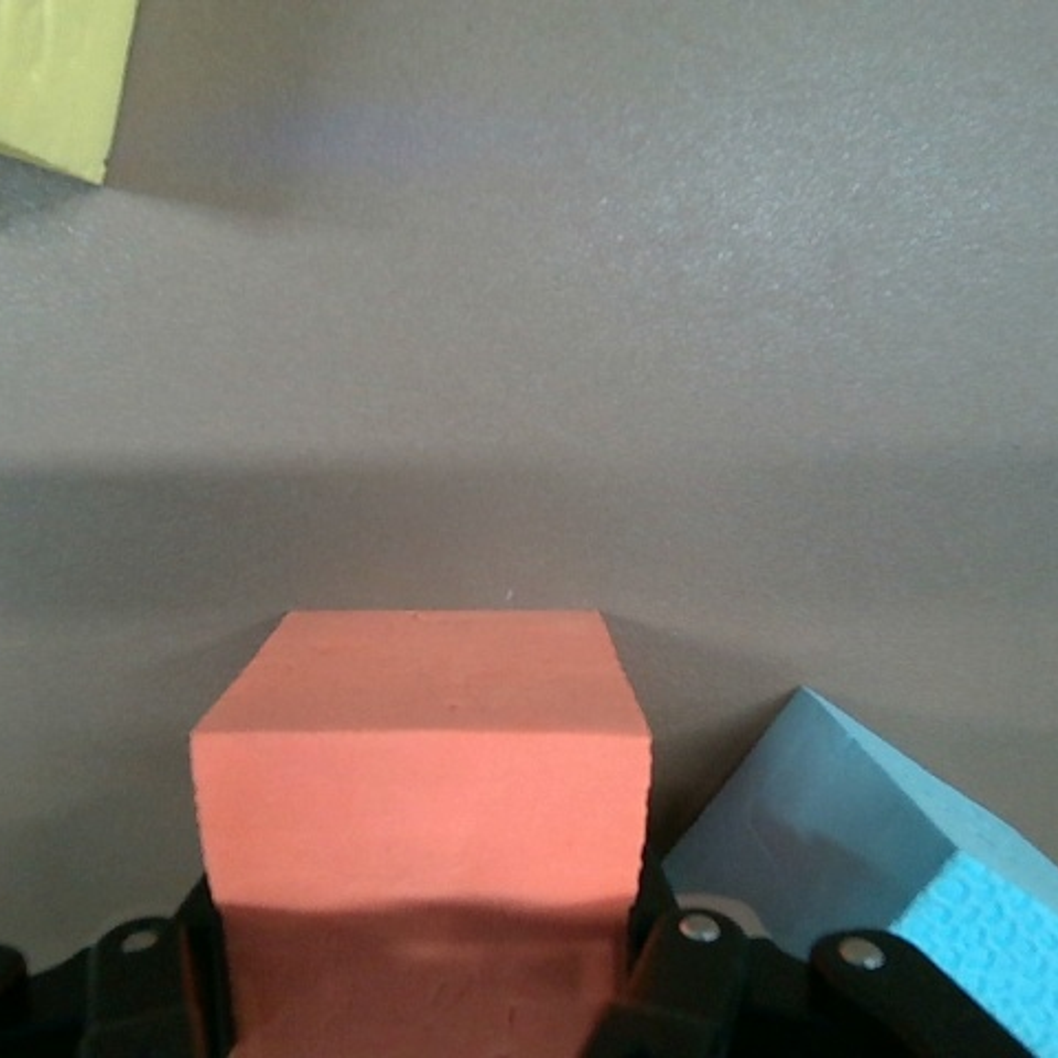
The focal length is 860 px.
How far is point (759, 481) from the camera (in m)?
0.164
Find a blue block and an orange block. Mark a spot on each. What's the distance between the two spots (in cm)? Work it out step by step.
Blue block: pixel (834, 836), depth ≈ 13.3 cm
Orange block: pixel (422, 783), depth ≈ 11.3 cm
Offset in the image plane ≈ 6.4 cm
Depth offset = 13.3 - 11.3 = 2.0 cm
Total distance = √(offset in the image plane² + depth offset²) = √(6.4² + 2.0²) = 6.7 cm
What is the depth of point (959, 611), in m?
0.168
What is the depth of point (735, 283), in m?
0.157
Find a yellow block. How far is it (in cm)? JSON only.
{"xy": [16, 78], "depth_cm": 12.3}
